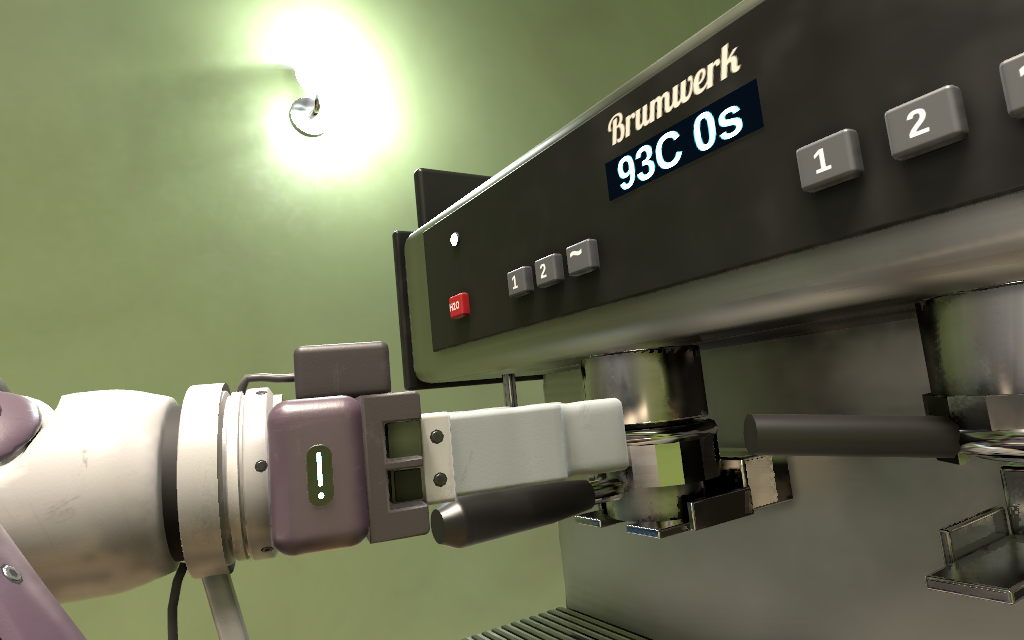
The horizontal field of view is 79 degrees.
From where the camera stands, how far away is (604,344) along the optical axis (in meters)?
0.369

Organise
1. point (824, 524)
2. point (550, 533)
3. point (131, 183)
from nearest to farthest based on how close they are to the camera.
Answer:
point (824, 524)
point (131, 183)
point (550, 533)

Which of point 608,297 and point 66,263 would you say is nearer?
point 608,297

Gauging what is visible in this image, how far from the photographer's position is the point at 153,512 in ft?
0.653

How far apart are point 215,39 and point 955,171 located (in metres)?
1.496

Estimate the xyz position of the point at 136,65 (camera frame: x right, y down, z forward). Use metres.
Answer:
(-0.759, -0.514, 1.256)

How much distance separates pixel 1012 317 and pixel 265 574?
1.315m

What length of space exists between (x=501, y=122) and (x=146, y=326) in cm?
102.2

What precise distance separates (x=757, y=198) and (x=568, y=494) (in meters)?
0.194

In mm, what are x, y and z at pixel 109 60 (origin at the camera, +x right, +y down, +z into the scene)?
(-798, -514, 1231)

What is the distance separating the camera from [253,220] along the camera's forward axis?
1.328 metres

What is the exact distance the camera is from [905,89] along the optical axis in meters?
0.217

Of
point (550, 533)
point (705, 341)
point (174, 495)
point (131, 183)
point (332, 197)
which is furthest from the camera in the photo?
point (550, 533)

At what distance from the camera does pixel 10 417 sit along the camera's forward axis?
0.203 m

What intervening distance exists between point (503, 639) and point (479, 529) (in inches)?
12.28

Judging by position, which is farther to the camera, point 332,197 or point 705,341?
point 332,197

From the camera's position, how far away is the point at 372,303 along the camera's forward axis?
143.9 cm

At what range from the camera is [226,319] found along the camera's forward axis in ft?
4.161

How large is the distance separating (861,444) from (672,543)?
32.0 centimetres

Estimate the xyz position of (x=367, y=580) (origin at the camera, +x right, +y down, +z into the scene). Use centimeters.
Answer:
(-31.0, 55.9, 133.3)

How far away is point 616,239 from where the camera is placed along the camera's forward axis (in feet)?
1.130

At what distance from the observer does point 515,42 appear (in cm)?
179.4

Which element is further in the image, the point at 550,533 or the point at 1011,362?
the point at 550,533
